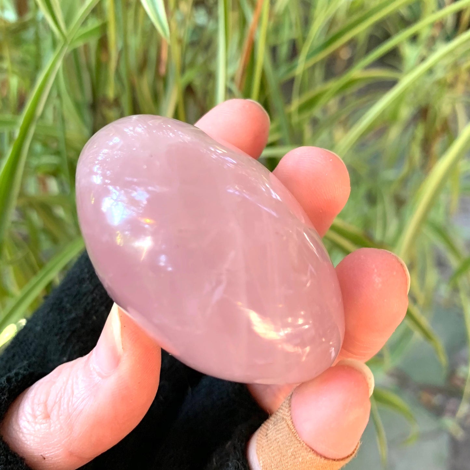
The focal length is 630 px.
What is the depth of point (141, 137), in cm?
13.3
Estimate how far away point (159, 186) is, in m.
0.13
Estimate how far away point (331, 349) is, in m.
0.13
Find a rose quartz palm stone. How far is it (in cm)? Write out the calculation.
Location: (208, 252)
Edges: (91, 138), (325, 369)
Apparent size = sqrt((325 - 91)^2 + (369 - 138)^2) = 329 px
Real size ≈ 6.7 cm
Distance from the camera = focal length * real size / apparent size = 630 * 6.7 / 329 = 12.8 cm
